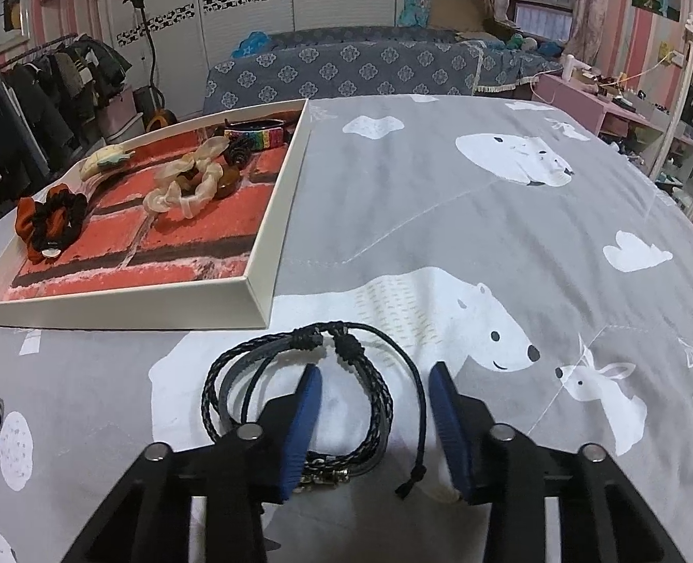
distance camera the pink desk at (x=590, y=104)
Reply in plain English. Approximately 98.4 cm.
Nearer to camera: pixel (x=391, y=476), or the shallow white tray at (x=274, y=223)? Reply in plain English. The nearer one is pixel (x=391, y=476).
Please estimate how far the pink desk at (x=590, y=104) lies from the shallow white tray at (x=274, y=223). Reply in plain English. About 162.5 cm.
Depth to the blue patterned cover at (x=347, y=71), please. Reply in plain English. Around 120.4 cm.
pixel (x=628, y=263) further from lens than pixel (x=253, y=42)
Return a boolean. False
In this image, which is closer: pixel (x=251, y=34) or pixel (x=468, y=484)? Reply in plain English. Pixel (x=468, y=484) is closer.
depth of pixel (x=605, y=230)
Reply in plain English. That's 16.9 cm.
